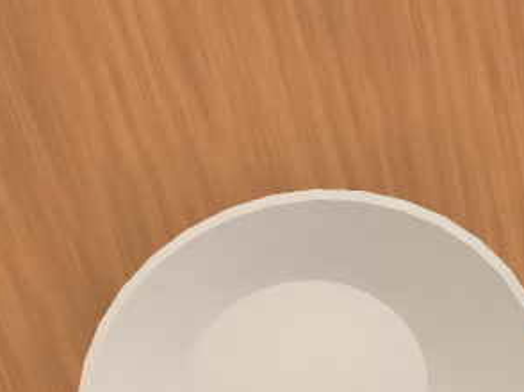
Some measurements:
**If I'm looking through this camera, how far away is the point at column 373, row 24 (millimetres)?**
231

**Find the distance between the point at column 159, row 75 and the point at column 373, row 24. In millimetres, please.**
65

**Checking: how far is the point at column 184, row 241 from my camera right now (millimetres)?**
212

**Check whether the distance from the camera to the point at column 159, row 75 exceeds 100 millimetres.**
Yes.

